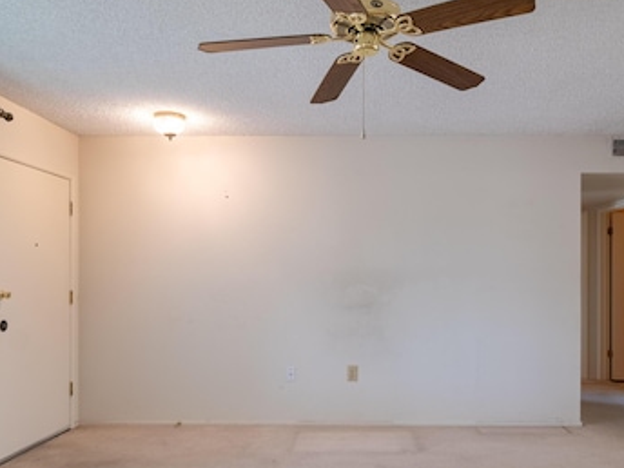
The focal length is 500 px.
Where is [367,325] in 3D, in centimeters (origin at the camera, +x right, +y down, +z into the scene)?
(49, 79, 414)

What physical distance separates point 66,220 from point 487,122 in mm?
3437

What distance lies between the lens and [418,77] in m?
2.91

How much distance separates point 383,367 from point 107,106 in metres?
2.85

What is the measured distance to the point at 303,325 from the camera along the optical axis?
421cm

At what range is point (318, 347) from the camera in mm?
4172

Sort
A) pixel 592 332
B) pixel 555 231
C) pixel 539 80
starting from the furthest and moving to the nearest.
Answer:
1. pixel 592 332
2. pixel 555 231
3. pixel 539 80

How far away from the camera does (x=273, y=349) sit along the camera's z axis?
421cm

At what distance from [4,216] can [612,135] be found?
15.0 feet

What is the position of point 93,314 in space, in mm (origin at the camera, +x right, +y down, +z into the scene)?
(-1805, 701, 4414)

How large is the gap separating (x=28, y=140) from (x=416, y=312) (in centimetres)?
318

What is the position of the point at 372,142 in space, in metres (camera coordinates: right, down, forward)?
(0.54, -0.77, 4.25)

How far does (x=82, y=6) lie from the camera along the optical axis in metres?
2.40

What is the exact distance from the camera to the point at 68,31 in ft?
8.67

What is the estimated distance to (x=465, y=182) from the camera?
4138mm

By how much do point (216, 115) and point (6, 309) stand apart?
6.39 ft

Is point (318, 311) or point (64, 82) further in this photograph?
point (318, 311)

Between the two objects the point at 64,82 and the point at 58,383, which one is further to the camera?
the point at 58,383

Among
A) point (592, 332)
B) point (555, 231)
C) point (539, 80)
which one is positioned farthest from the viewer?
point (592, 332)

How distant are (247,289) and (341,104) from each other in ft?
5.77

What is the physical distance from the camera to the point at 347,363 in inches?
162

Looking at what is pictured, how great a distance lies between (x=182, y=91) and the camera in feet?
11.1
